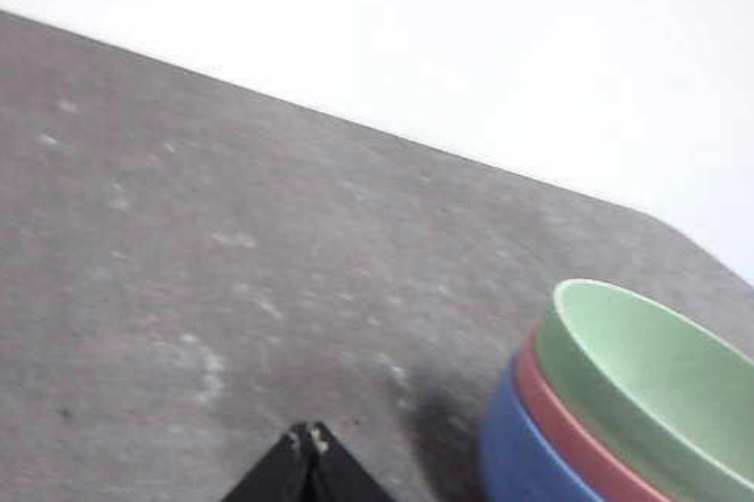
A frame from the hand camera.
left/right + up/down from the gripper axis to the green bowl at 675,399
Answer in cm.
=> 19.0 cm to the right, then 10.4 cm down
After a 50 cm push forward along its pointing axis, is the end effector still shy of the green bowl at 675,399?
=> No
